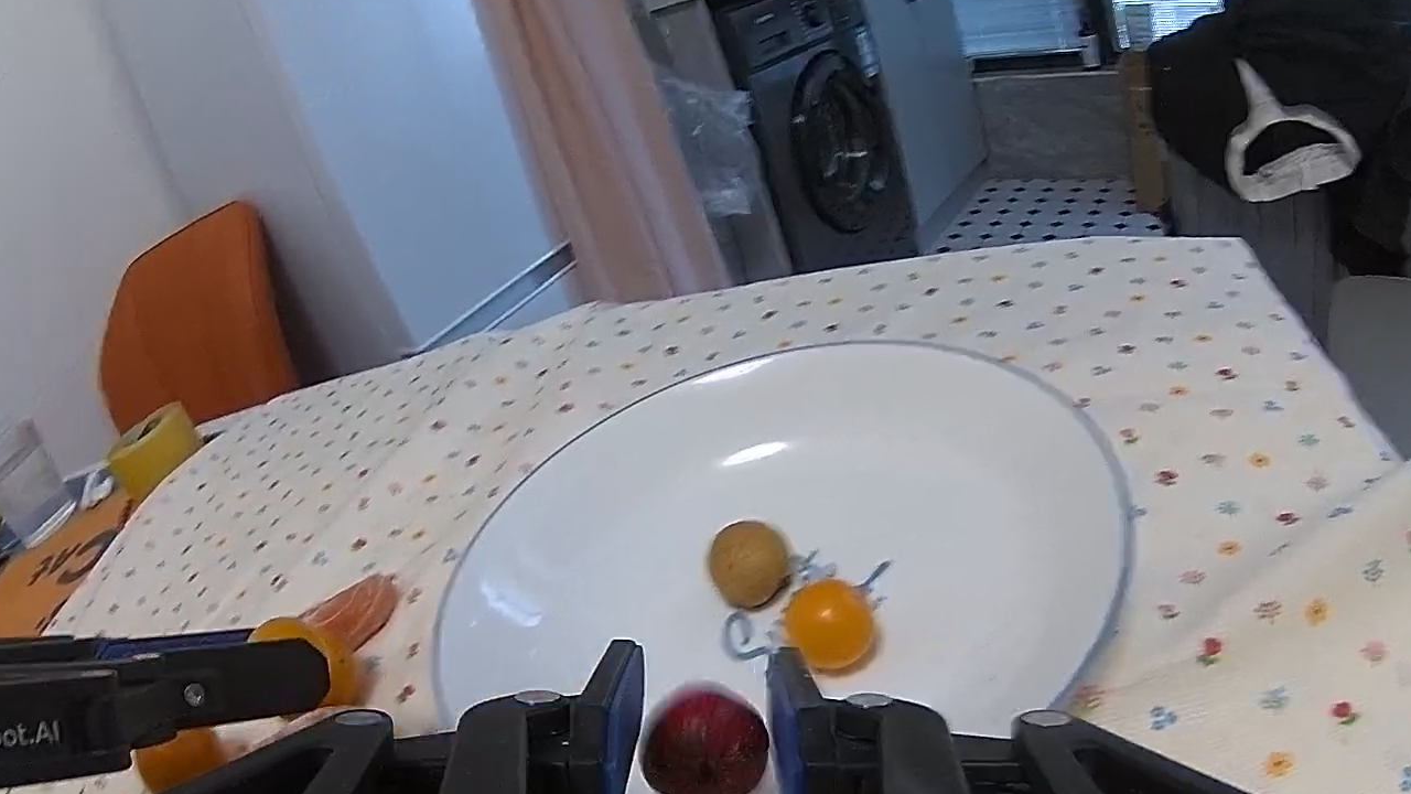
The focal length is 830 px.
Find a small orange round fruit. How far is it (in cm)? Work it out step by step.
Pixel: (828, 623)
Edges: (820, 580), (838, 673)
Span in pixels = sqrt((838 - 820)^2 + (673 - 580)^2) = 95 px
True span ≈ 2.6 cm
Distance from the camera = focal length * true span / span in pixels = 830 * 2.6 / 95 = 22.7 cm
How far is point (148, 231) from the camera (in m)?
1.149
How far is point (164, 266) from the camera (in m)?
1.084
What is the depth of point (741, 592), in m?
0.250
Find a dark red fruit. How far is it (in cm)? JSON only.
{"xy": [708, 744], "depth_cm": 12.1}
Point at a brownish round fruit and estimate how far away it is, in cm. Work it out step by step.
Pixel: (747, 560)
Edges: (740, 521), (759, 608)
Span in pixels = sqrt((759 - 740)^2 + (608 - 521)^2) = 89 px
True span ≈ 2.7 cm
Distance from the camera = focal length * true span / span in pixels = 830 * 2.7 / 89 = 25.2 cm
